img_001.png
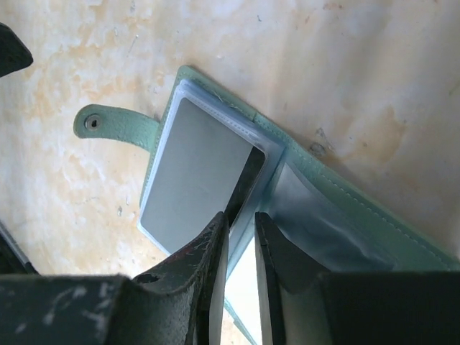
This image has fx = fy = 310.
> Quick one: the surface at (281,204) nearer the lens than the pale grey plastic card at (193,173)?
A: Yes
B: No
A
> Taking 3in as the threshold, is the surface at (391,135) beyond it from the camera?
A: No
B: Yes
B
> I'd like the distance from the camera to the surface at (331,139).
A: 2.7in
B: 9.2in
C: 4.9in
C
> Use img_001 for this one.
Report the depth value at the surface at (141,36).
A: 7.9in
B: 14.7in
A
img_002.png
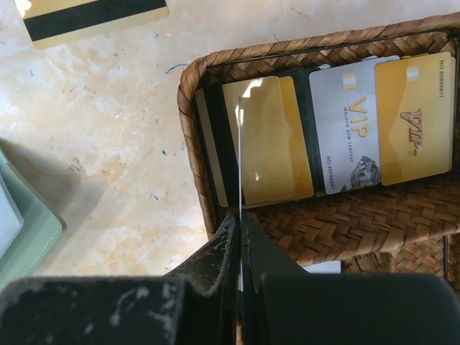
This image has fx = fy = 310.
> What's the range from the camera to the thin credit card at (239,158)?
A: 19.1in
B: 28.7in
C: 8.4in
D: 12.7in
C
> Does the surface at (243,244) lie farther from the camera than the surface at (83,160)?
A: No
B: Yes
A
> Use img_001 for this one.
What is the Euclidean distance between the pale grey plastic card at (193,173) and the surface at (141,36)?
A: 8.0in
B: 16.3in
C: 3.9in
C
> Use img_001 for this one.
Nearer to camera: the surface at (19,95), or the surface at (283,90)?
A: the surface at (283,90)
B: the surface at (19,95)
A
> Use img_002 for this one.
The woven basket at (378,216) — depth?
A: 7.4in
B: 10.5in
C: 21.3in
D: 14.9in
A
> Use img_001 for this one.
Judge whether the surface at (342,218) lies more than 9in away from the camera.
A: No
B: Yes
A
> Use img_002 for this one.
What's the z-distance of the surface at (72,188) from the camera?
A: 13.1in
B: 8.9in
B
